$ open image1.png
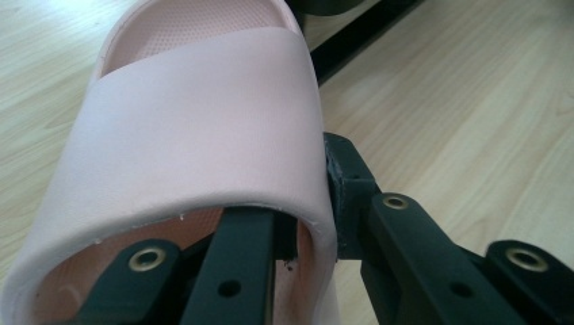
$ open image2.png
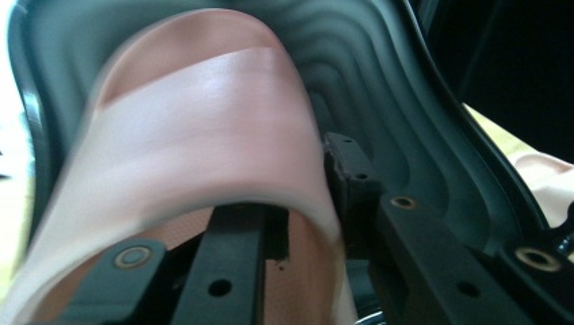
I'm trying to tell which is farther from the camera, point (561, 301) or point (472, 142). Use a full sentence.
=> Of point (561, 301) and point (472, 142), the more remote from the camera is point (472, 142).
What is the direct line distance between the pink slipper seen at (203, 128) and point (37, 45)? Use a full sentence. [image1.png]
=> A string stretched from the pink slipper seen at (203, 128) to point (37, 45) would measure 30.7 centimetres.
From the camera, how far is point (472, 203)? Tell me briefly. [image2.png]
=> The camera sees point (472, 203) at a depth of 19.0 centimetres.
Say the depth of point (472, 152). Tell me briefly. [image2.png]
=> The image puts point (472, 152) at a depth of 18.5 centimetres.
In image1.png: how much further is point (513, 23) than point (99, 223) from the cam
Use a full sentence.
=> Point (513, 23) is farther from the camera than point (99, 223) by 24.8 centimetres.
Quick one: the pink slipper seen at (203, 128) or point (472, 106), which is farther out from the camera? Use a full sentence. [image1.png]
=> Of point (472, 106) and the pink slipper seen at (203, 128), the more distant from the viewpoint is point (472, 106).
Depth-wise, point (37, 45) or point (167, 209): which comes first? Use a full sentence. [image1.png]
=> Between point (37, 45) and point (167, 209), the one that comes first in depth is point (167, 209).
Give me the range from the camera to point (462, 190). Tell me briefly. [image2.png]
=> Point (462, 190) has a depth from the camera of 19.1 centimetres.
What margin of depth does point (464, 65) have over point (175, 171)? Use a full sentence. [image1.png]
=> With point (175, 171) set to zero depth, point (464, 65) sits at 21.1 centimetres.
